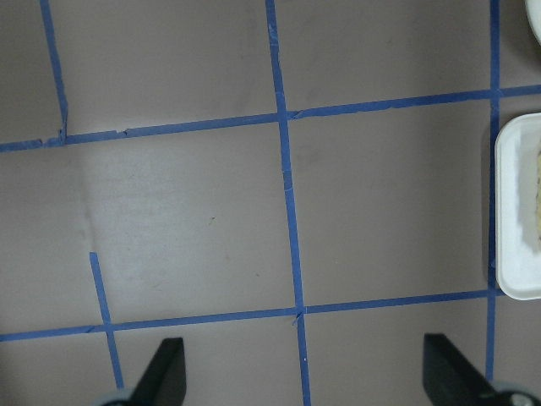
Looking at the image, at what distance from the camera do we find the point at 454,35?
0.422 metres

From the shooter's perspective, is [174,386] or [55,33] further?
[55,33]

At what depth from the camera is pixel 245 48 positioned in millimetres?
428

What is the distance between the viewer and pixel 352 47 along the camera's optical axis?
1.399 feet

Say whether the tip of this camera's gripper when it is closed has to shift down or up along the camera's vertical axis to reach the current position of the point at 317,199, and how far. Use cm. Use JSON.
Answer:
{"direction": "up", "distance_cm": 6.2}

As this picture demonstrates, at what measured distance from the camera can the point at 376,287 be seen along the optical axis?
1.596ft

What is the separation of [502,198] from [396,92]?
0.177 meters

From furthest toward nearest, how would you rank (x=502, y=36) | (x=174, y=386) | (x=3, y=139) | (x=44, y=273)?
1. (x=44, y=273)
2. (x=3, y=139)
3. (x=502, y=36)
4. (x=174, y=386)

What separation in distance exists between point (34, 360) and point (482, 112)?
2.081ft

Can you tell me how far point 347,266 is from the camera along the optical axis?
48.1cm

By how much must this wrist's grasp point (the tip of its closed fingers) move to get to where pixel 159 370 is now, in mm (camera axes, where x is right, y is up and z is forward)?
(-46, 6, -39)

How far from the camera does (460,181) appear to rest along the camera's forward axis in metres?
0.456

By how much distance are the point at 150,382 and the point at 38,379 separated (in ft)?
1.722

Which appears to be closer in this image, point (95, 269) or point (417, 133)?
point (417, 133)

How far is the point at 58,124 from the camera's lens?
447 millimetres

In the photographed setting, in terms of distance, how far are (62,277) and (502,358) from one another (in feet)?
1.866

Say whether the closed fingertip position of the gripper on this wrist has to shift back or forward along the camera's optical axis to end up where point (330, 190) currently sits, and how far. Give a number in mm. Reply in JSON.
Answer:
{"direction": "forward", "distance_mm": 301}

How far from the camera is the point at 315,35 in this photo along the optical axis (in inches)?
16.69

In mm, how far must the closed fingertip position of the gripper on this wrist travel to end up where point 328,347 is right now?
373

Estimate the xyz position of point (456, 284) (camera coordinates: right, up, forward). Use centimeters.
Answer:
(22.6, -10.1, 48.4)

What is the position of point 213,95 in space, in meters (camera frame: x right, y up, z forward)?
(-0.066, 0.120, 0.439)

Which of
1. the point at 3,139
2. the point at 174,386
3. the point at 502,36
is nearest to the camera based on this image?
the point at 174,386

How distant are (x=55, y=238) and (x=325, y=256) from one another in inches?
12.97

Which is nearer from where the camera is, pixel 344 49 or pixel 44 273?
pixel 344 49

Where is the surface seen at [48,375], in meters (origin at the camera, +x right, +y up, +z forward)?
(-0.298, -0.230, 0.520)

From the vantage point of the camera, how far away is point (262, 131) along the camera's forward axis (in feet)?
1.466

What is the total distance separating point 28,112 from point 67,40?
9.3 cm
